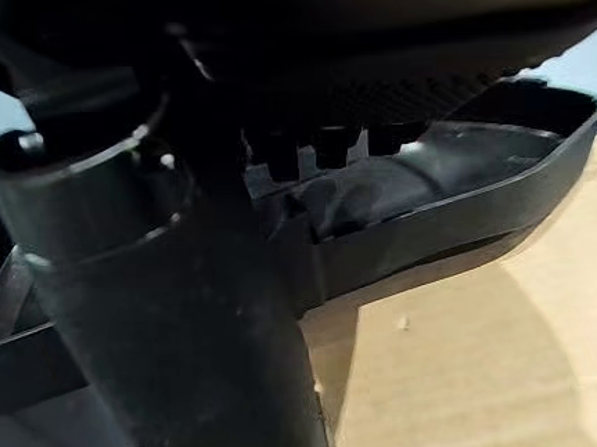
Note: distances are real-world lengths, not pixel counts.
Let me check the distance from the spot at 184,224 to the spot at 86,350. 2.4 cm
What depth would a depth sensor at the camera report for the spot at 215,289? 6.2 cm
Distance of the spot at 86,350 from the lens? 6.0 cm
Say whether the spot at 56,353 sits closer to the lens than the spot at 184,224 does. No
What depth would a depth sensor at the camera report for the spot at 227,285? 6.3 cm
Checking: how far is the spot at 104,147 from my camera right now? 5.7 cm
